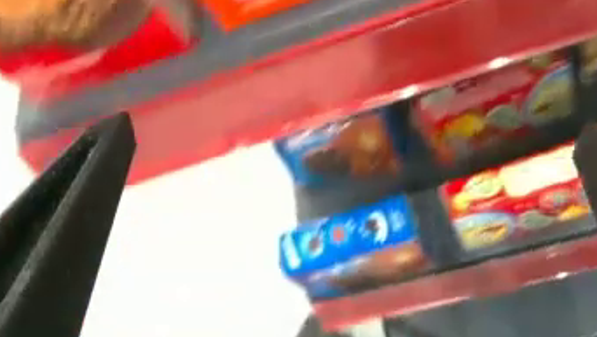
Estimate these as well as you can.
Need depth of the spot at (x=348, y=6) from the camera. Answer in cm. 23.3 cm
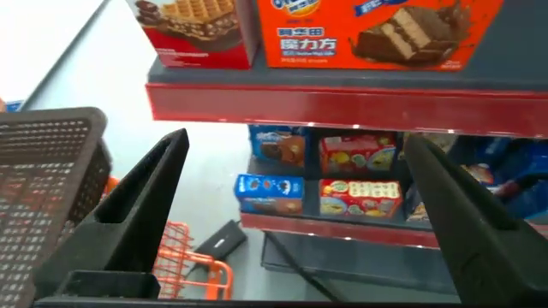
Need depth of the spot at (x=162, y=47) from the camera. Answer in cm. 25.8 cm
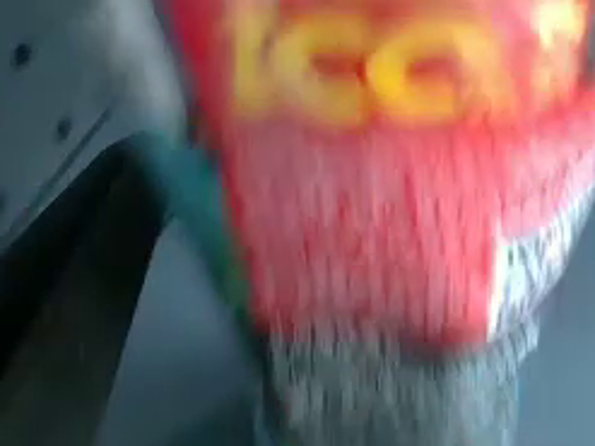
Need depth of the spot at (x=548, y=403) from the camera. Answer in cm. 22.4 cm
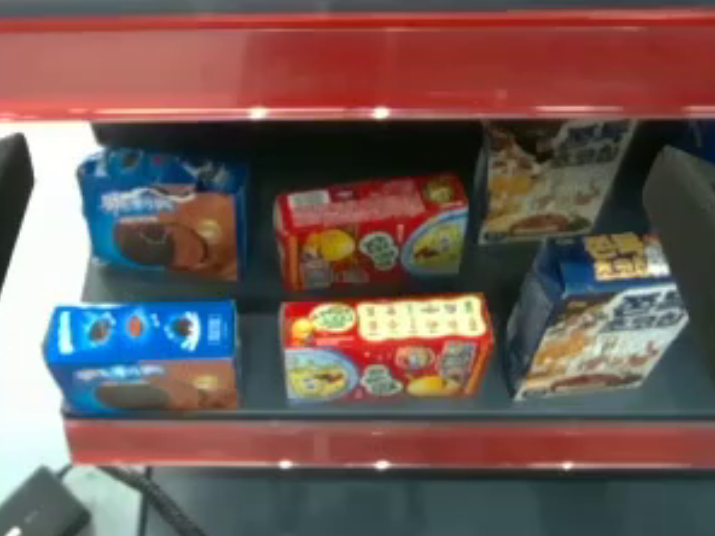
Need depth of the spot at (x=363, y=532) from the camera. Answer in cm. 99.4 cm
